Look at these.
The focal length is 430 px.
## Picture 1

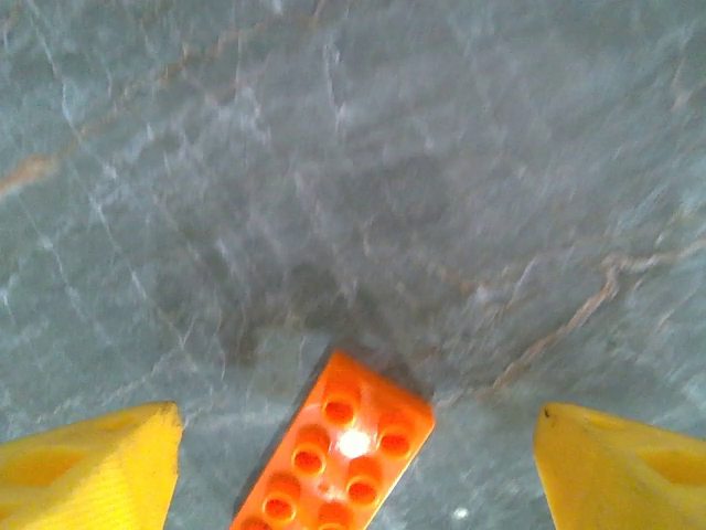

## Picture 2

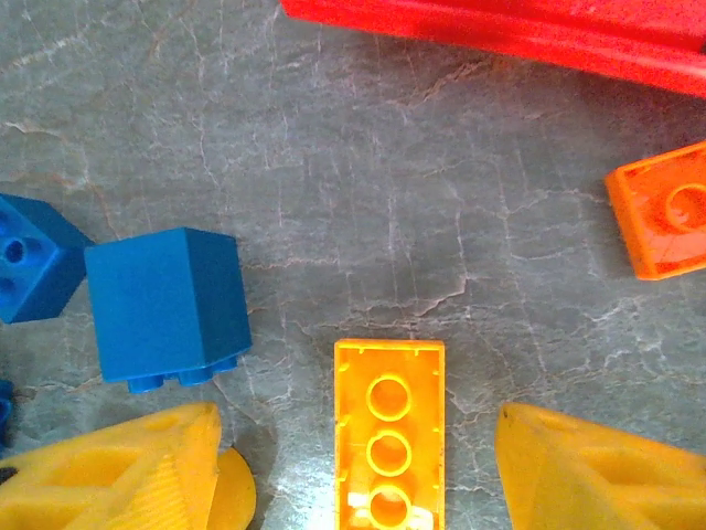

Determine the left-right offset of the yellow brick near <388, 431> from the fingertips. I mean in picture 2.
That's 9 millimeters right.

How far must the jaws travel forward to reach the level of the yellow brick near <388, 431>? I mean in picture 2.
21 millimeters from the fingertips.

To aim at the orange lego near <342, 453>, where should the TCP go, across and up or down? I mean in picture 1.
4 millimeters left and 20 millimeters down, roughly.

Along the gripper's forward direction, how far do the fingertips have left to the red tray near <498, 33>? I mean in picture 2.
Roughly 50 millimeters ahead of the tips.

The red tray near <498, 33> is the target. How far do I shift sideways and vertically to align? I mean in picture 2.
Approximately 34 millimeters right and 77 millimeters up.

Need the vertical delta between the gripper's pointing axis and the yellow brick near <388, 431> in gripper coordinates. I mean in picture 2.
Approximately 25 millimeters down.

